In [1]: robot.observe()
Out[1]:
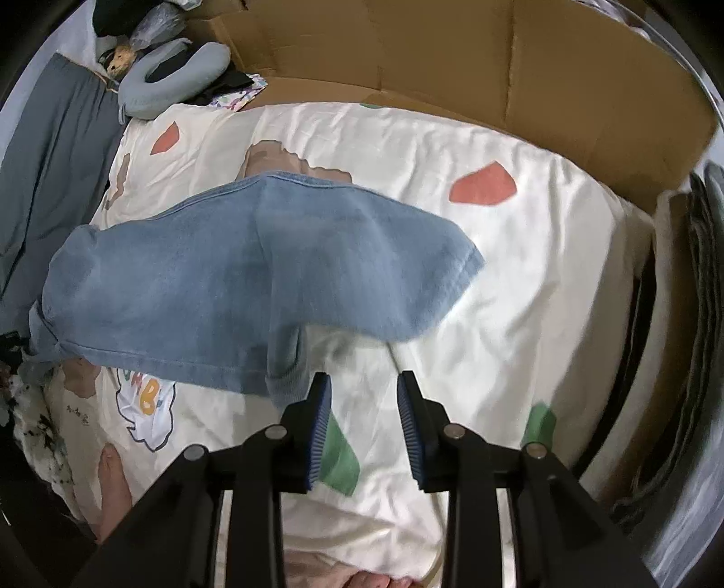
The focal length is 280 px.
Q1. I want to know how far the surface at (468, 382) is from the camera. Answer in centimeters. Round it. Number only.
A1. 19

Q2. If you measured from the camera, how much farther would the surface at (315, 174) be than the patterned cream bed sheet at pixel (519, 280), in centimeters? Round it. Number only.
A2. 8

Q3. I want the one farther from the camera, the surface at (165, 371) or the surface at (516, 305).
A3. surface at (165, 371)

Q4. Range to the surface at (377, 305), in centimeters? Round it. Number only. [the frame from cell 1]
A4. 16

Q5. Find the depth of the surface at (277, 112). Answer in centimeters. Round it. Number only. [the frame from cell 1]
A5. 35

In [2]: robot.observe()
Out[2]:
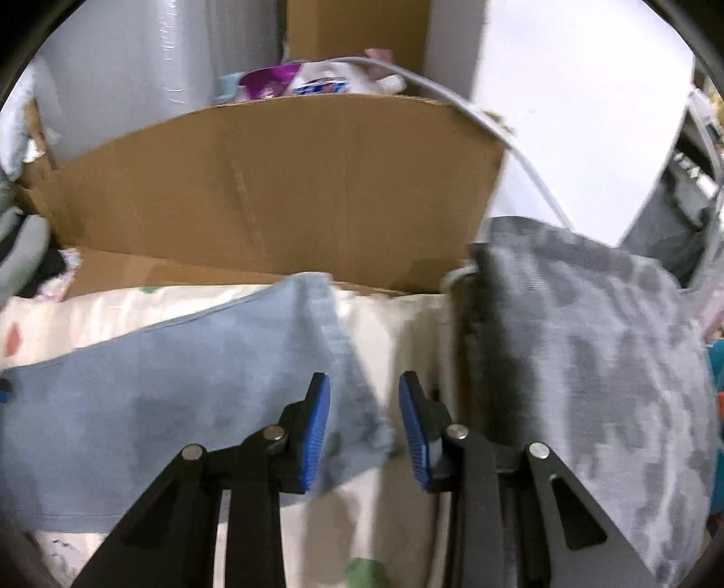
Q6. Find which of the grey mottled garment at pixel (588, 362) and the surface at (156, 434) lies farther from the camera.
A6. surface at (156, 434)

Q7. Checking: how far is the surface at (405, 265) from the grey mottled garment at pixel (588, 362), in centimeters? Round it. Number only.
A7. 20

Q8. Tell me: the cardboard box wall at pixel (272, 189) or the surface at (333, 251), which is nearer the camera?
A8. cardboard box wall at pixel (272, 189)

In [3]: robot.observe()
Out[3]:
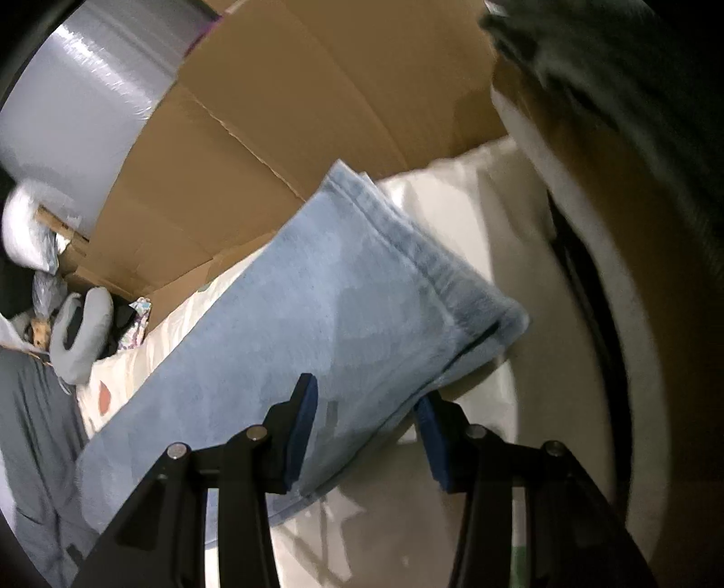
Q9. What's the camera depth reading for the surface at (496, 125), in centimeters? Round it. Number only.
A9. 16

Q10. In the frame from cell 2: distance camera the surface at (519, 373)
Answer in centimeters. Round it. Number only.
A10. 10

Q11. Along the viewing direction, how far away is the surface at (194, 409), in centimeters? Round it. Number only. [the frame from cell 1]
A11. 22

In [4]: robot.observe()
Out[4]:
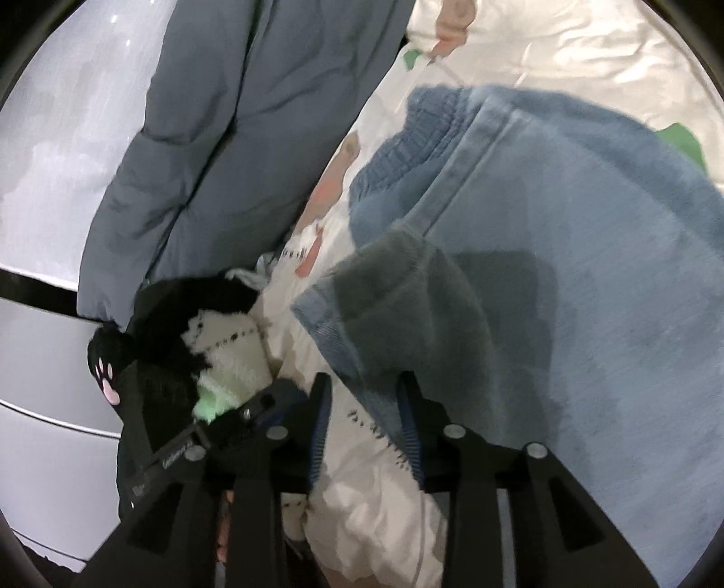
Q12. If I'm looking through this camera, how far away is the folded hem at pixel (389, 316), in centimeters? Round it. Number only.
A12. 12

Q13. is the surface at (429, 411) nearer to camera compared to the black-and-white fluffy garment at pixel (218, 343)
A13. yes

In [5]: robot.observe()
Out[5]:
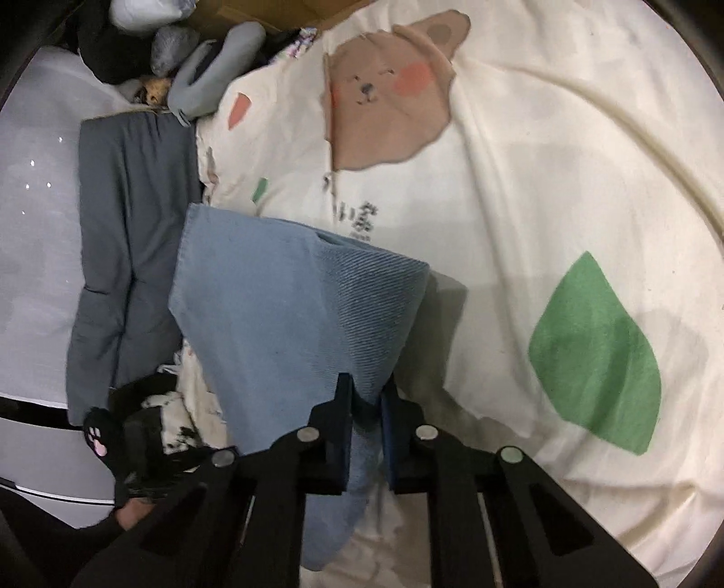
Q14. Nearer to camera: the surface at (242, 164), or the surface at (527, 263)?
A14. surface at (527, 263)

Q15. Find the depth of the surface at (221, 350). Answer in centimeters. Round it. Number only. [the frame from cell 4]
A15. 41

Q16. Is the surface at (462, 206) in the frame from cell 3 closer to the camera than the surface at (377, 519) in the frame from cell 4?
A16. yes

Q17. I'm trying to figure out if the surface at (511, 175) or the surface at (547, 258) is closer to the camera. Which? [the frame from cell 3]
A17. surface at (547, 258)

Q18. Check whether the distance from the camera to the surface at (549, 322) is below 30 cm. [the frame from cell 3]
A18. yes

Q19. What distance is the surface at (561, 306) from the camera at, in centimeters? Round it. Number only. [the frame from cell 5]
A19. 8

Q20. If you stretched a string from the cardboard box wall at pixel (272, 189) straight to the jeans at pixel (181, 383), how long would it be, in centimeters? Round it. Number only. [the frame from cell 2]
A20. 21

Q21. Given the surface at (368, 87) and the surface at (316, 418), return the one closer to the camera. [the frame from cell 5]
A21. surface at (316, 418)

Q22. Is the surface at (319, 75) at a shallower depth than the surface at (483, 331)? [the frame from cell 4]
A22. no

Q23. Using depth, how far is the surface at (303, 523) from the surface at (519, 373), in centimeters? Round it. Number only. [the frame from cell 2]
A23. 20

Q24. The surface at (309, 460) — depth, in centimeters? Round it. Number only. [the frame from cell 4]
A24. 7

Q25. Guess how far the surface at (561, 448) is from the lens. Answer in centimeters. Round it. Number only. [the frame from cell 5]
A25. 7

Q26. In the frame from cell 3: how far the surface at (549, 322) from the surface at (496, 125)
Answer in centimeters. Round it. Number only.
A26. 16

